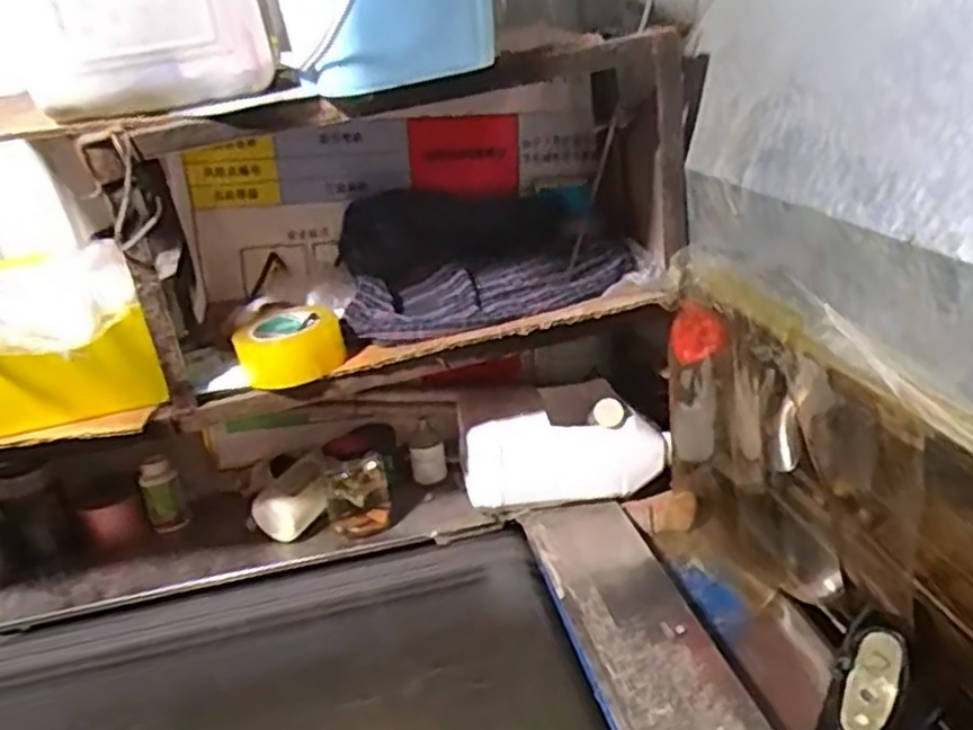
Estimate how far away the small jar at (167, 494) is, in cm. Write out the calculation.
Opposite edges: (153, 456), (174, 531)
Real size ≈ 11.0 cm
Size in the image = √((174 - 153)² + (531 - 456)²) = 78 px
Focal length ≈ 800 px
Distance = focal length × real size / size in the image = 800 × 11.0 / 78 = 112.8 cm
